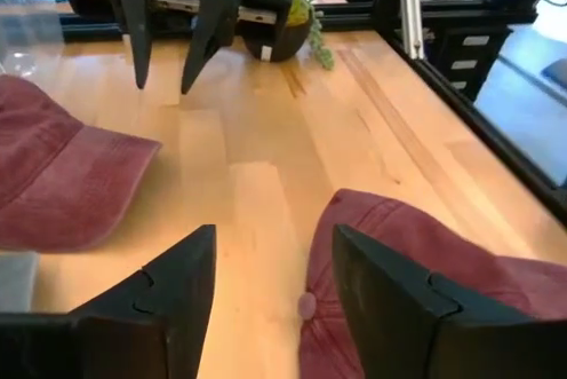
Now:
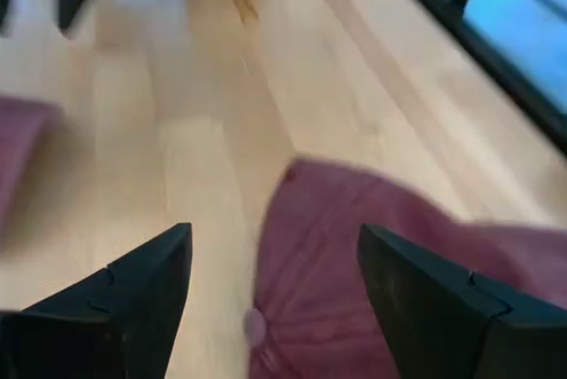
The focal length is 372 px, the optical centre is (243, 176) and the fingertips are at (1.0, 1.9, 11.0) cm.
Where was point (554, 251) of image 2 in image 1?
[545, 274]
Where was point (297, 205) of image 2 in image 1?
[342, 218]
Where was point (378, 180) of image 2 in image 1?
[402, 203]
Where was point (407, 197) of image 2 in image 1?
[423, 216]
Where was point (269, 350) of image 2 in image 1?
[317, 321]
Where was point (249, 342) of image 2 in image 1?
[302, 318]
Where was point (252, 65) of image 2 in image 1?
[300, 127]
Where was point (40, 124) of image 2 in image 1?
[154, 153]
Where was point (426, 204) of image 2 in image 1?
[438, 223]
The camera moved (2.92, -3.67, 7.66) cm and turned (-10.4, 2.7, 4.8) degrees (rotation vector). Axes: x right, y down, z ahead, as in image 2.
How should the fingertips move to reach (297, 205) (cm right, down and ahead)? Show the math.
In image 1: (342, 218)
Lens distortion: small
Without the rotation = (342, 218) rotated by (10.4, -2.7, -4.8) degrees = (324, 143)
Shift in y = 143 - 205 = -62 px
Pixels from centre = 143 - 176 = -33 px
Depth = (focal length * move down - pixels from centre * move ahead) / shift = (372 * (-3.67) - (-33) * 7.66) / (-62) = (-1365.24 - (-252.78)) / (-62) = -1112.46 / (-62) = 17.9 cm
Right of the camera = (x - centre x) * depth / focal length = (297 - 243) * 17.9 / 372 = 2.6 cm
Down from the camera = (y - centre y) * depth / focal length = (205 - 176) * 17.9 / 372 = 1.4 cm
From the fingertips = (right, down, depth) - fingertips = (2.6, 1.4, 17.9) - (1.0, 1.9, 11.0) = (1.6, -0.5, 6.9) cm
Would closing now pinch that exact spot? no
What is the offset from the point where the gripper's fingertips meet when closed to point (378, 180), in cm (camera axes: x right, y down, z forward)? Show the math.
In image 1: (402, 203)
Lens distortion: small
Without the rotation = (402, 203) rotated by (10.4, -2.7, -4.8) degrees = (381, 123)
Shift in y = 123 - 180 = -57 px
Pixels from centre = 123 - 176 = -53 px
Depth = (focal length * move down - pixels from centre * move ahead) / shift = (372 * (-3.67) - (-53) * 7.66) / (-57) = (-1365.24 - (-405.98)) / (-57) = -959.26 / (-57) = 16.8 cm
Right of the camera = (x - centre x) * depth / focal length = (378 - 243) * 16.8 / 372 = 6.1 cm
Down from the camera = (y - centre y) * depth / focal length = (180 - 176) * 16.8 / 372 = 0.2 cm
From the fingertips = (right, down, depth) - fingertips = (6.1, 0.2, 16.8) - (1.0, 1.9, 11.0) = (5.1, -1.7, 5.8) cm
Would closing now pinch that exact spot? no
